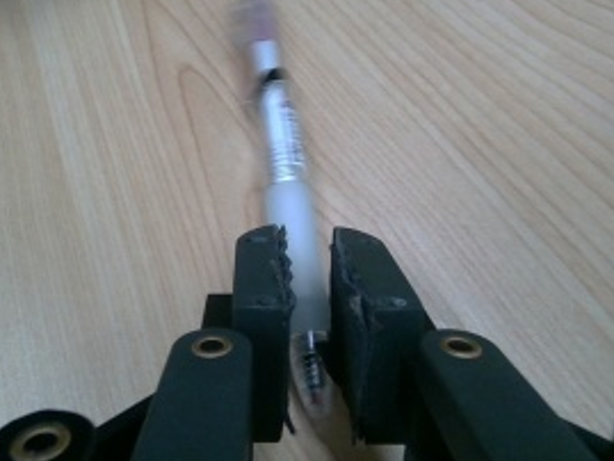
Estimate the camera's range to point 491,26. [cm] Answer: About 16.5 centimetres.
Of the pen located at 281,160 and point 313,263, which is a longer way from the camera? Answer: The pen located at 281,160.
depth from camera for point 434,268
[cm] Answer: About 11.8 centimetres.
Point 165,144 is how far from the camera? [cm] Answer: About 14.5 centimetres.
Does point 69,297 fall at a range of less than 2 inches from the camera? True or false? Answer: False.
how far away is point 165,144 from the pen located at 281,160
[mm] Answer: About 38 millimetres.
